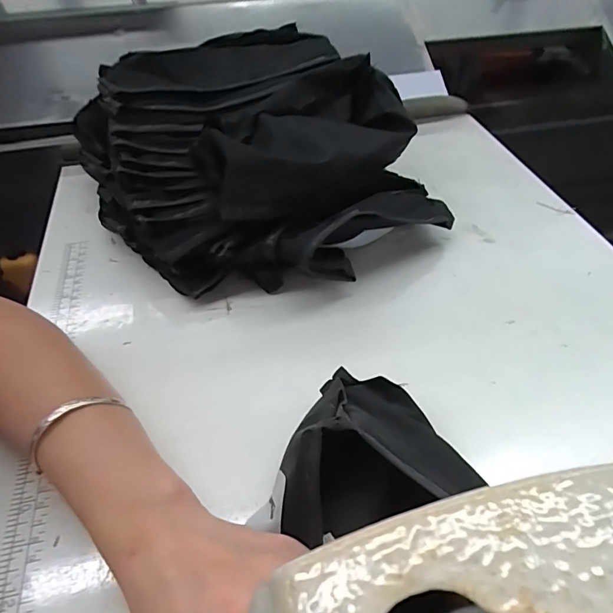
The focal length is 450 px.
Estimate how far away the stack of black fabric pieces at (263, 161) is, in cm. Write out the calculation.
Edge pixels: (99, 215), (452, 215)
Actual span ≈ 34.2 cm
Apparent span = 452 - 99 = 353 px
Depth = focal length * actual span / apparent span = 450 * 34.2 / 353 = 43.6 cm
